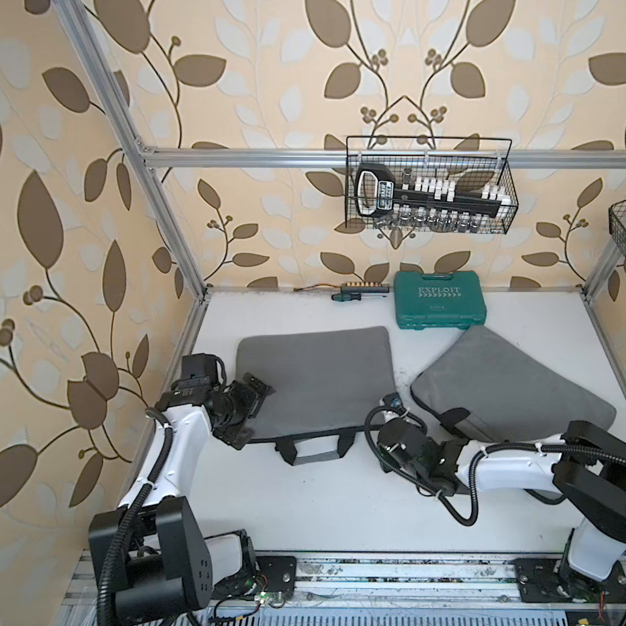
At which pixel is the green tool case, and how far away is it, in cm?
(453, 301), 114.8 cm
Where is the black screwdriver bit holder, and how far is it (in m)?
(350, 292), 1.214 m
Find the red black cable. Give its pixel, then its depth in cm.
(334, 285), 125.1 cm
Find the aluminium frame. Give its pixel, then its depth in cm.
(319, 579), 76.7 cm
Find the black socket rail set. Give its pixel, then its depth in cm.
(378, 190), 85.5 cm
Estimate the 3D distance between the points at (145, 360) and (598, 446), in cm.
97.9
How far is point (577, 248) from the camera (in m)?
1.152
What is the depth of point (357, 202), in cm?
89.0
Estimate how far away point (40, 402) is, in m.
0.685
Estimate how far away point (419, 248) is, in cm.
116.0
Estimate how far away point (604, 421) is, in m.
0.948
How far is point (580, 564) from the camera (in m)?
0.623
